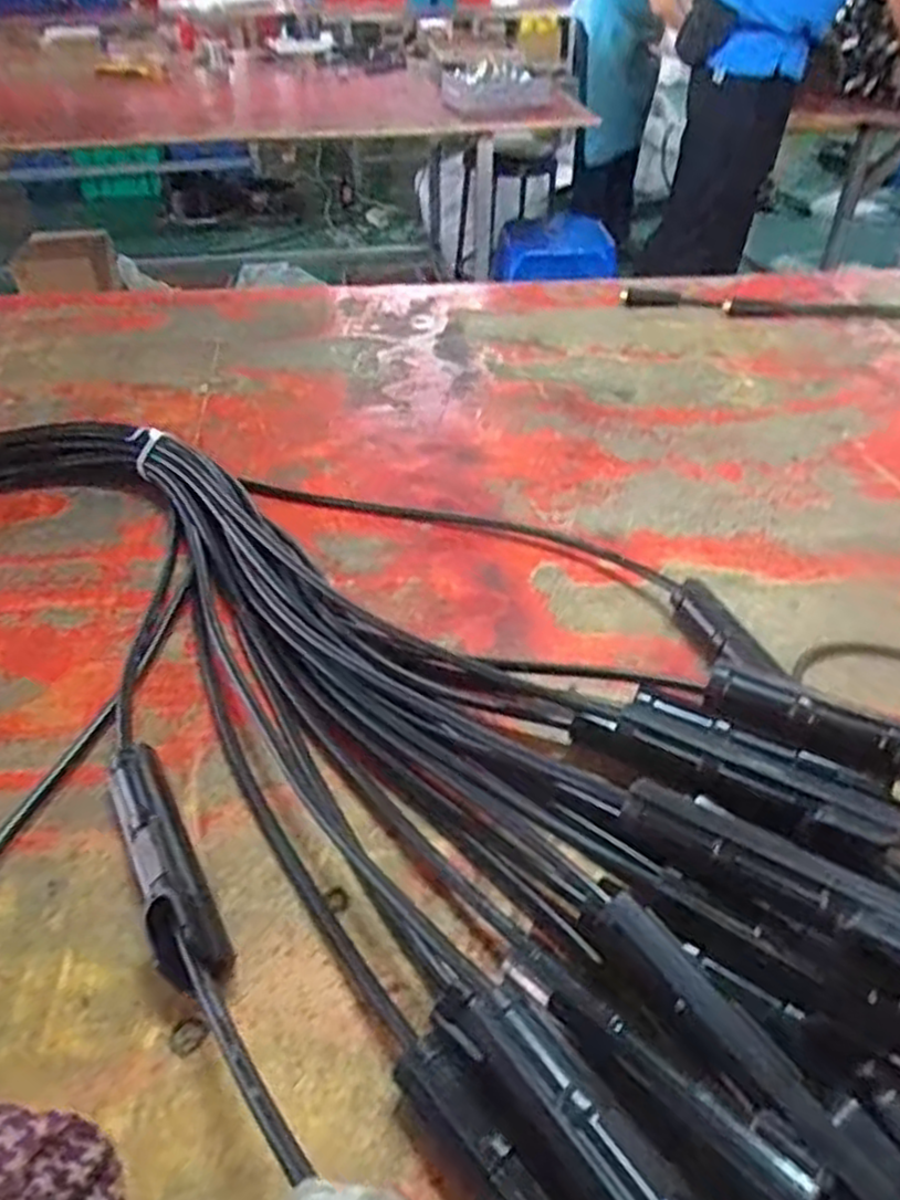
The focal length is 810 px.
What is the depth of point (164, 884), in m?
0.427
